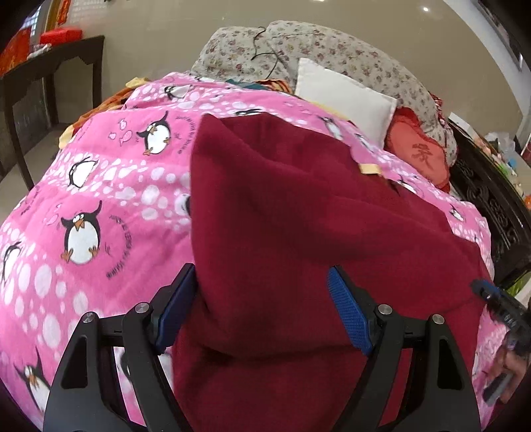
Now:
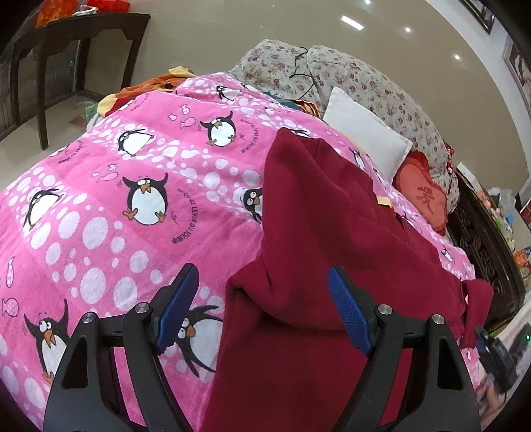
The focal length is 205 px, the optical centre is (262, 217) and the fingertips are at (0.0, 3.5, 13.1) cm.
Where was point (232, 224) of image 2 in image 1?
[173, 241]
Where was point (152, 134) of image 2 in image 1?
[96, 160]
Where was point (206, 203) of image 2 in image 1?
[141, 224]
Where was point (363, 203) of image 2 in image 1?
[340, 178]
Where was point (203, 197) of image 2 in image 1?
[138, 218]
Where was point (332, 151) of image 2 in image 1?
[283, 124]
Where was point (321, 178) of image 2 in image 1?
[257, 161]
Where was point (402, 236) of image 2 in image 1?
[397, 208]
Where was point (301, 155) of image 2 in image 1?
[227, 140]
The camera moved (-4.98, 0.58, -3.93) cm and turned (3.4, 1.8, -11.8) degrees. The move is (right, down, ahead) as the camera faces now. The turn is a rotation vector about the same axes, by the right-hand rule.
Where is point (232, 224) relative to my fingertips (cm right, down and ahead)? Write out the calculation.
Match in image 1: (173, 241)
Lens distortion: too large to triangulate
Depth by eye ≈ 18.0 cm
Right of the camera = (x - centre x) · depth / focal length = (232 - 262) · 18.0 / 205 = -2.6 cm
Down from the camera = (y - centre y) · depth / focal length = (224 - 217) · 18.0 / 205 = 0.6 cm
Offset = (right, down, depth) - fingertips = (-2.6, 0.6, 18.0) - (0.0, 3.5, 13.1) = (-2.6, -2.9, 4.9) cm
If I closed now, would that point be between the fingertips? no
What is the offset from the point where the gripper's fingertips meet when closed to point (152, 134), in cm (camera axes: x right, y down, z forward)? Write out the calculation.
Match in image 1: (96, 160)
Lens distortion: too large to triangulate
Depth by eye ≈ 21.9 cm
Right of the camera ≈ -14.0 cm
Down from the camera ≈ -10.5 cm
Offset = (right, down, depth) - fingertips = (-14.0, -10.5, 21.9) - (0.0, 3.5, 13.1) = (-14.0, -14.0, 8.8) cm
If I closed now, would that point be between the fingertips? no
